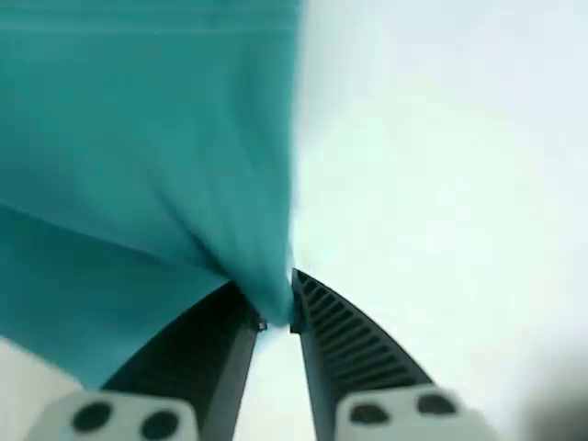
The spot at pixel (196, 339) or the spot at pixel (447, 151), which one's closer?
spot at pixel (196, 339)

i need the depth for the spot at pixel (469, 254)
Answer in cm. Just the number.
17.7

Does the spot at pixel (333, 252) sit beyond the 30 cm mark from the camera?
no

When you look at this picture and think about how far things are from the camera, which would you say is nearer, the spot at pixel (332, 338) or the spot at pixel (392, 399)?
spot at pixel (392, 399)

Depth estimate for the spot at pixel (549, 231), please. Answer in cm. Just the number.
17.4

